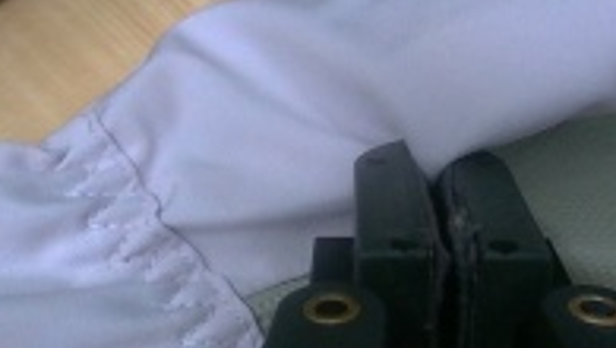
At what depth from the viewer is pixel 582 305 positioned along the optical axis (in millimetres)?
70

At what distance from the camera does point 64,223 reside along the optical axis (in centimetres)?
18.9

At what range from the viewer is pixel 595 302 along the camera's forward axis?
7.0 centimetres

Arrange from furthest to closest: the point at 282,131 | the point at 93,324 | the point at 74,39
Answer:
the point at 74,39, the point at 93,324, the point at 282,131

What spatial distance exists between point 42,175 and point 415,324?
0.501ft

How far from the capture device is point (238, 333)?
6.23 inches

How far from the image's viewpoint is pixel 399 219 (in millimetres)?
83

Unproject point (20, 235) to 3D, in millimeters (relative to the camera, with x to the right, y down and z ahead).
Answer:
(-76, 16, 189)

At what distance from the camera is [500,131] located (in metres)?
0.104

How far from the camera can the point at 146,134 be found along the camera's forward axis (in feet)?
0.590

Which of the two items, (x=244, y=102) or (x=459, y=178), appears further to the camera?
(x=244, y=102)

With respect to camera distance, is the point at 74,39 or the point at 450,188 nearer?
the point at 450,188

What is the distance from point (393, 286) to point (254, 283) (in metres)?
0.084

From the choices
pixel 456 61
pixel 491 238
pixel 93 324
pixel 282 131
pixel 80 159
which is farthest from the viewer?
pixel 80 159

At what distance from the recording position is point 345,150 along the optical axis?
0.123 meters

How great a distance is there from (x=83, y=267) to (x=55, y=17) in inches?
4.28

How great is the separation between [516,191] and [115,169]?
5.02 inches

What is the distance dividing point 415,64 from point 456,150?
1.5 cm

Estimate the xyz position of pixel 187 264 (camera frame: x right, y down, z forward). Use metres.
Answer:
(-0.029, 0.022, 0.171)

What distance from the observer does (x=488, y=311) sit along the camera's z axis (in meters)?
0.076

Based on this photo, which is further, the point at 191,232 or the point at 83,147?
the point at 83,147

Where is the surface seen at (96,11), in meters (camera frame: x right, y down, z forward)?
(-0.075, -0.058, 0.250)
